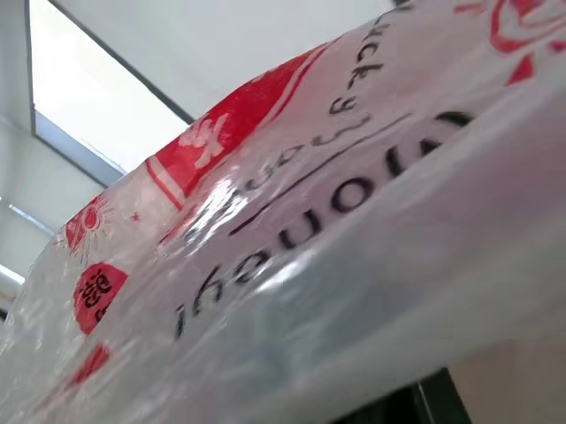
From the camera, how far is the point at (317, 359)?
Approximately 5.2cm.
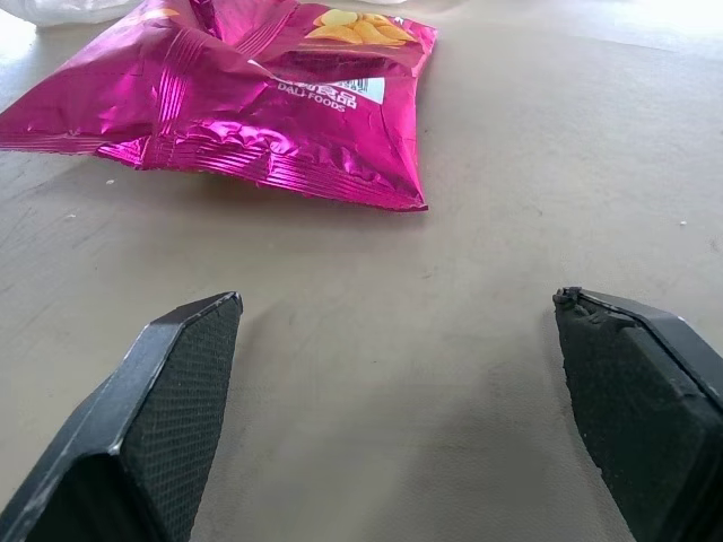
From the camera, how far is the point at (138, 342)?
Approximately 7.2cm.
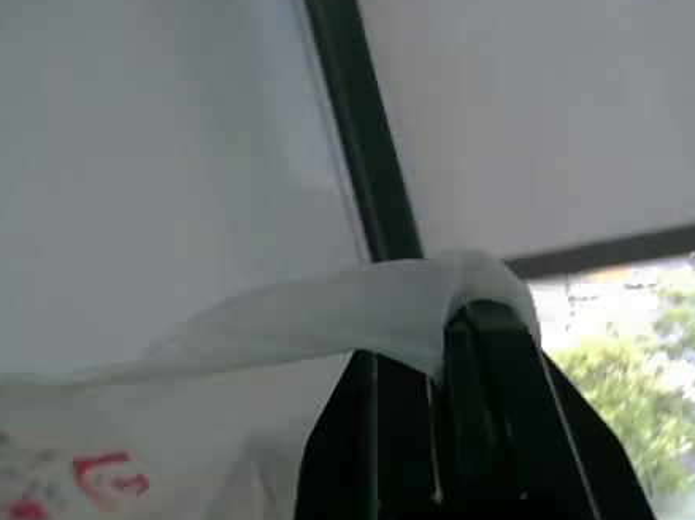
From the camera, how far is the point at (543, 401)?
Approximately 6.9cm.
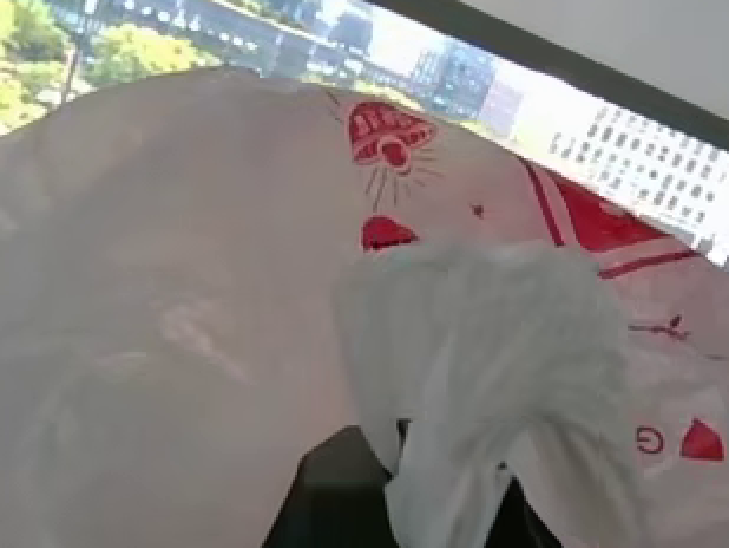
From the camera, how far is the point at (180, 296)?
Approximately 14.2cm.
